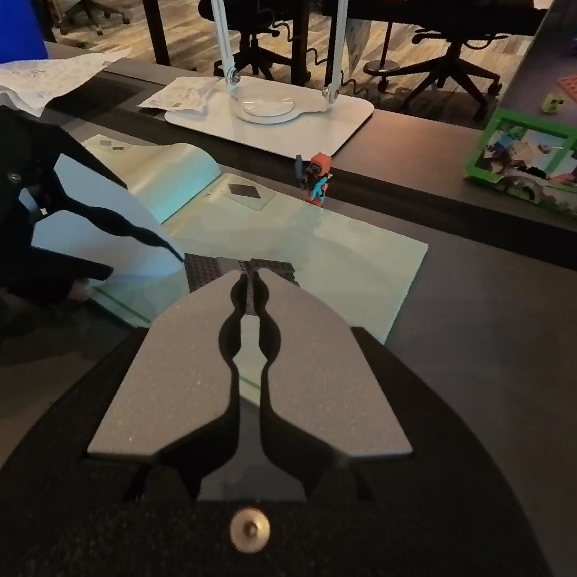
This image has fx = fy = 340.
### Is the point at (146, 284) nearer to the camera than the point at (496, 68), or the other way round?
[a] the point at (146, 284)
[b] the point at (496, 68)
[a]

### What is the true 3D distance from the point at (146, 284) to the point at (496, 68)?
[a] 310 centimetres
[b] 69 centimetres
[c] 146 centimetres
[a]

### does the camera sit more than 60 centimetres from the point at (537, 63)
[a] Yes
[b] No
[b]

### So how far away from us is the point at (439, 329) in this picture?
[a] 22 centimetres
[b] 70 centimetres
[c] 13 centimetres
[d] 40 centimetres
[a]

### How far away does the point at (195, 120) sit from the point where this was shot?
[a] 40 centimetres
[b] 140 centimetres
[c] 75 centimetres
[a]

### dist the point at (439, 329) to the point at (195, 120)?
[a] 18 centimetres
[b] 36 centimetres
[b]

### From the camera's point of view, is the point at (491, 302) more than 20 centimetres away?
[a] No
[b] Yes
[b]

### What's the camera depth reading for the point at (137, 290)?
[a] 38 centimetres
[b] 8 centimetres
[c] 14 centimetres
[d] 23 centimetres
[d]

